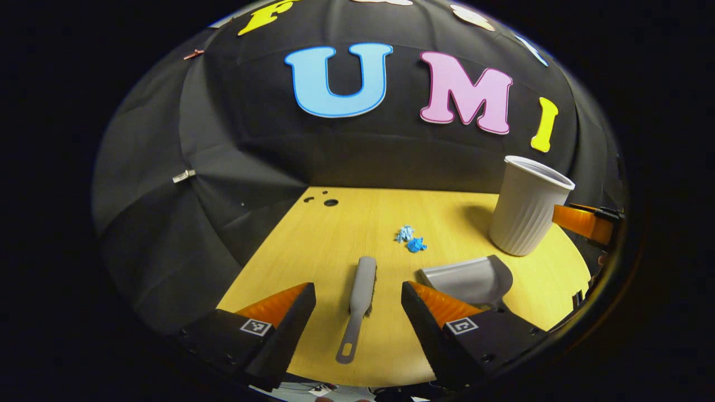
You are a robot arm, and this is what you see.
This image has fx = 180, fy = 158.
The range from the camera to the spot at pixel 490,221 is 19.4 inches.
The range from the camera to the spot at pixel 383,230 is 19.3 inches.
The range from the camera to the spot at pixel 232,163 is 21.8 inches.
